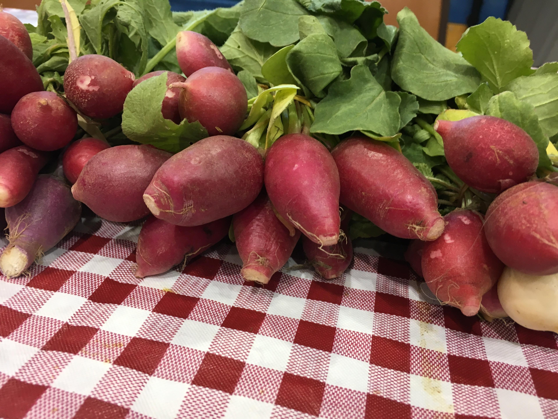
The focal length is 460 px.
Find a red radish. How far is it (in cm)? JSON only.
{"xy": [206, 182], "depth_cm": 24.3}
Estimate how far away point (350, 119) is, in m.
0.27
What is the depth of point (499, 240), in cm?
22.7
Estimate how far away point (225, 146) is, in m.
0.25
